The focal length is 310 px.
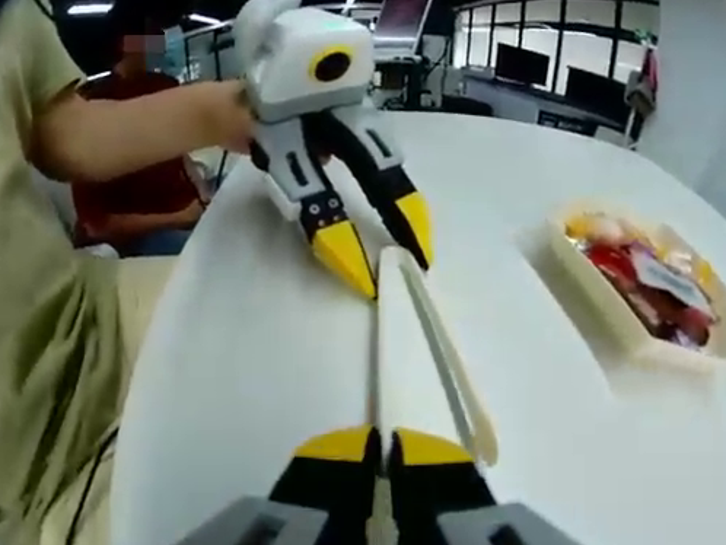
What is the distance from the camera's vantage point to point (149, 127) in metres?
0.21

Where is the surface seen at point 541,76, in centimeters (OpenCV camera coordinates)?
(171.9, -198.5, 218.7)

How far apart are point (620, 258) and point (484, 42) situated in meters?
5.25

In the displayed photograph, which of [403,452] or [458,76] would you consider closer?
[403,452]

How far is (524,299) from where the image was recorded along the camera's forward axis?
6.96 inches

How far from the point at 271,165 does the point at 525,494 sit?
0.705 feet

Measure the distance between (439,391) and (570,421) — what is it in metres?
0.07

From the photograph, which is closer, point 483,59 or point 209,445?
point 209,445

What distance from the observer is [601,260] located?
179 mm

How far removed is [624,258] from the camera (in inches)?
6.80

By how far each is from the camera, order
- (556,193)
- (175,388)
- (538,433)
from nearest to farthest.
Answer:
(538,433) < (175,388) < (556,193)

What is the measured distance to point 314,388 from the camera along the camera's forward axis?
137mm

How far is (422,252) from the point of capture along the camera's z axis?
19.1cm

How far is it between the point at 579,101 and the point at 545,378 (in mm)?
3303

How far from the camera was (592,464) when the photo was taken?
0.09 meters

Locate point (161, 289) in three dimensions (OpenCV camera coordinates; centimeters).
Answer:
(-21.8, 1.5, 27.8)

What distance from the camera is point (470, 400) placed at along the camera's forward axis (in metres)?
0.13

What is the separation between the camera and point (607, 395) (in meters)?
0.12

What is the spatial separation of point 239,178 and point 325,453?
0.33m

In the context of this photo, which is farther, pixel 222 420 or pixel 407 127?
pixel 407 127

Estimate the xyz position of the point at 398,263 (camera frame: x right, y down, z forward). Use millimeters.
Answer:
(23, -6, 197)

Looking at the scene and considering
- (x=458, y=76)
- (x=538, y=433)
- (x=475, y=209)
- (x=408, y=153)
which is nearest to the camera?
(x=538, y=433)

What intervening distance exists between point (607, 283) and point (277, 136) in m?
0.22
